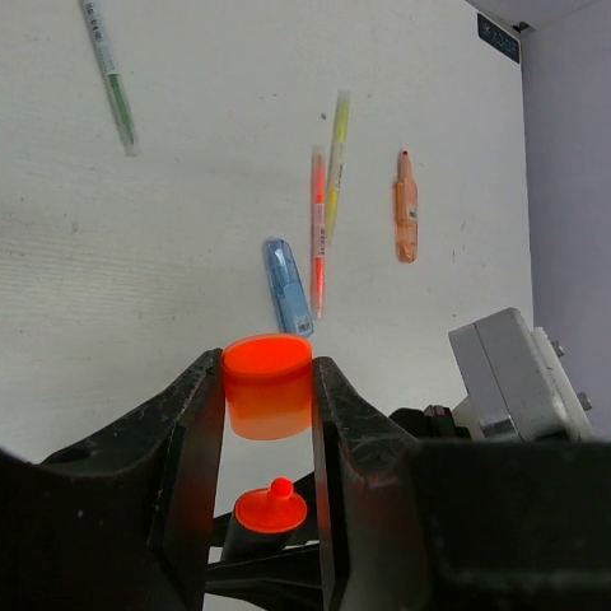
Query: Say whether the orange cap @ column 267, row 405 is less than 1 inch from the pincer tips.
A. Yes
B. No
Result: A. Yes
